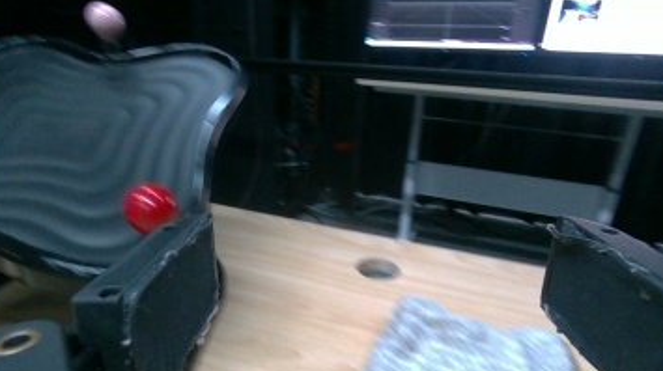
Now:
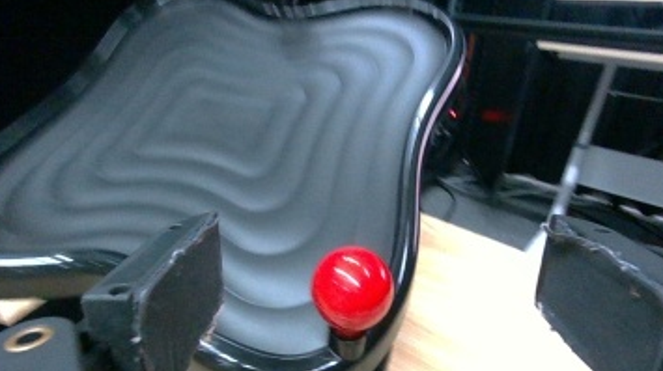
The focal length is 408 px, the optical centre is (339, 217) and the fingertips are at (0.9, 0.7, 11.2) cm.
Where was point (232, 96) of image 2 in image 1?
[67, 118]
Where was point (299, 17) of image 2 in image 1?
[121, 60]
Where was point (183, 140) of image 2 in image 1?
[27, 153]
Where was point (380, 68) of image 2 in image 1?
[187, 92]
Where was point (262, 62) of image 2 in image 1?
[91, 93]
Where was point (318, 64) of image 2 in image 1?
[138, 92]
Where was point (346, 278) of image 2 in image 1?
[146, 202]
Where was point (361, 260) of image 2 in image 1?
[157, 192]
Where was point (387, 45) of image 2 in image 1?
[192, 77]
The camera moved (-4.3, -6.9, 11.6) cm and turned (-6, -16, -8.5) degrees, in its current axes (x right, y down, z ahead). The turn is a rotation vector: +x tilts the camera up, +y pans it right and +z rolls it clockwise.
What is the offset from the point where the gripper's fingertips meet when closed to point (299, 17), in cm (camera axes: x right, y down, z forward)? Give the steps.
Match in image 1: (121, 60)
Lens distortion: small, but there's too little parallax to triangulate reliably
Depth by eye ≈ 31.7 cm
Right of the camera ≈ -3.1 cm
Down from the camera ≈ -15.7 cm
From the fingertips = (right, down, depth) - fingertips = (-3.1, -15.7, 31.7) - (0.9, 0.7, 11.2) = (-4.0, -16.4, 20.5) cm
Between the fingers? no
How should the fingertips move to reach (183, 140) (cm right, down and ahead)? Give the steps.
Match in image 1: (27, 153)
Lens distortion: small
With the camera's turn undone = (27, 153) rotated by (6, 16, 8.5) degrees = (187, 89)
Disparity in y = 89 - 140 = -51 px
Pixels from centre = 89 - 217 = -128 px
Depth = (focal length × move down - pixels from centre × move ahead) / disparity = (408 × (-6.9) - (-128) × 11.6) / (-51) = (-2815.2 - (-1484.8)) / (-51) = -1330.4 / (-51) = 26.1 cm
Right of the camera = (x - centre x) × depth / focal length = (183 - 339) × 26.1 / 408 = -10.0 cm
Down from the camera = (y - centre y) × depth / focal length = (140 - 217) × 26.1 / 408 = -4.9 cm
From the fingertips = (right, down, depth) - fingertips = (-10.0, -4.9, 26.1) - (0.9, 0.7, 11.2) = (-10.9, -5.6, 14.9) cm
Between the fingers? no
